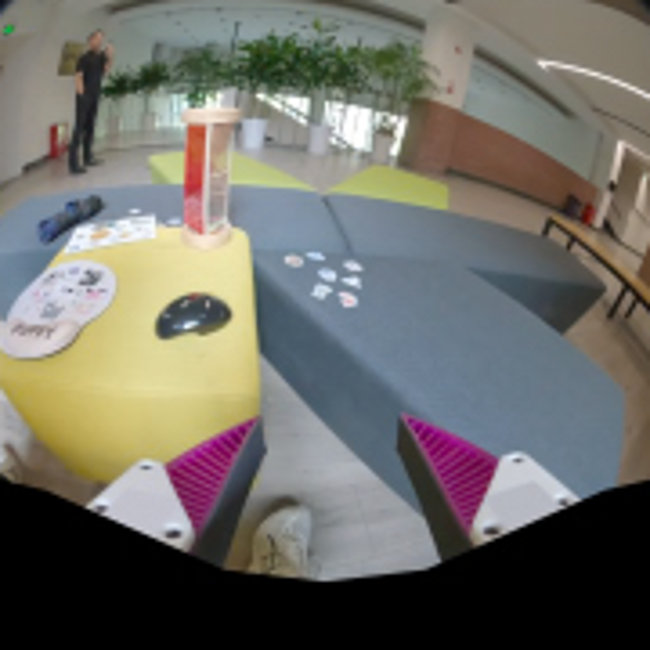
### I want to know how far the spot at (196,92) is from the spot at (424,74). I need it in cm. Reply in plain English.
Taking depth into account, the spot at (196,92) and the spot at (424,74) are 400.0 centimetres apart.

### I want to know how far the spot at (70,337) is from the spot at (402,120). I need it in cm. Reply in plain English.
Taking depth into account, the spot at (70,337) and the spot at (402,120) are 507.6 centimetres apart.

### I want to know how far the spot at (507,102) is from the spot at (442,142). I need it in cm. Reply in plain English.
Taking depth into account, the spot at (507,102) and the spot at (442,142) are 204.5 centimetres apart.

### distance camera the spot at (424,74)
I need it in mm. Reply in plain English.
The range from the camera to the spot at (424,74) is 3188 millimetres.

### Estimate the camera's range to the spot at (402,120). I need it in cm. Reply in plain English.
Relative to the camera, the spot at (402,120) sits at a depth of 400.3 centimetres.

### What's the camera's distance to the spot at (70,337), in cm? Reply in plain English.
The spot at (70,337) sits 30.1 centimetres from the camera.

